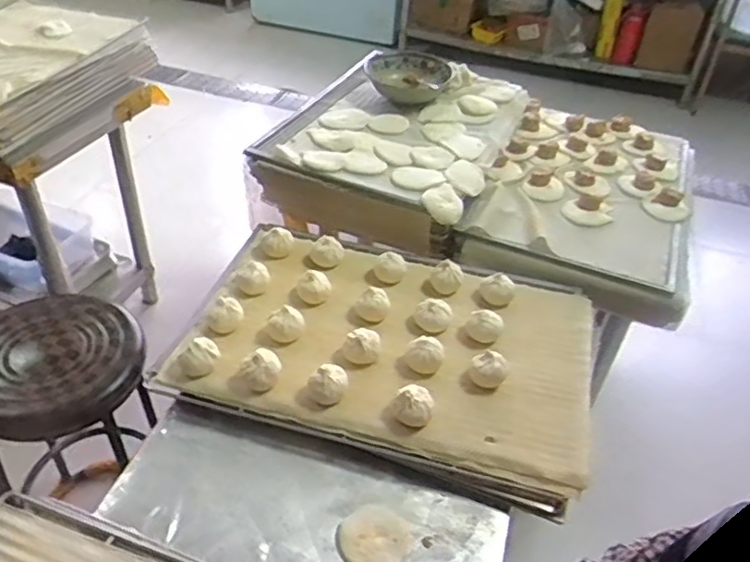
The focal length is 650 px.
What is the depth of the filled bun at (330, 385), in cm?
88.7
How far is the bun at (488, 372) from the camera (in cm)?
93.3
